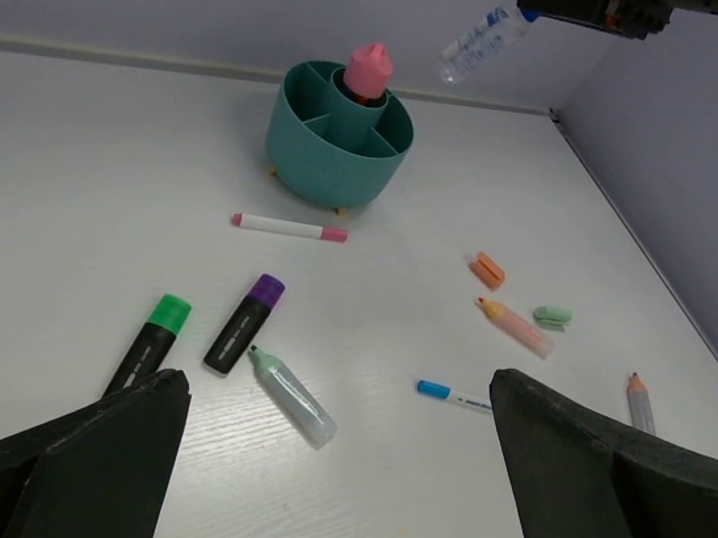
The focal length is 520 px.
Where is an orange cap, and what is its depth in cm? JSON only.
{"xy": [487, 269], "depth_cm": 60.6}
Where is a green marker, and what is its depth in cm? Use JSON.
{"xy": [158, 335], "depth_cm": 40.1}
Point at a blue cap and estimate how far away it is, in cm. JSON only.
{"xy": [425, 387], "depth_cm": 49.1}
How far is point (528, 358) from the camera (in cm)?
57.4
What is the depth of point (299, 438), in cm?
42.0
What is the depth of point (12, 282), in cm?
39.3
